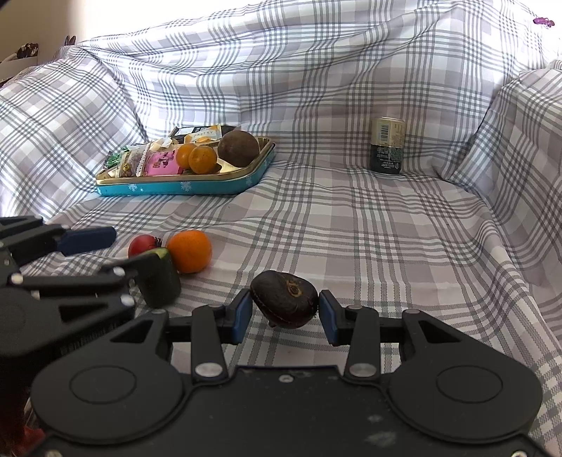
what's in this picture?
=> A black gripper with a dark round object at its fingertips, over a plaid cloth with a teal tray of fruit and packets and a dark can behind.
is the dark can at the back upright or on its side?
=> upright
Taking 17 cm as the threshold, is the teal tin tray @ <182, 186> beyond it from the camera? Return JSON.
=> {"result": true}
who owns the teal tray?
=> Can't tell the owner from a photo.
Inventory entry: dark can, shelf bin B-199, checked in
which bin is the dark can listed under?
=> B-199
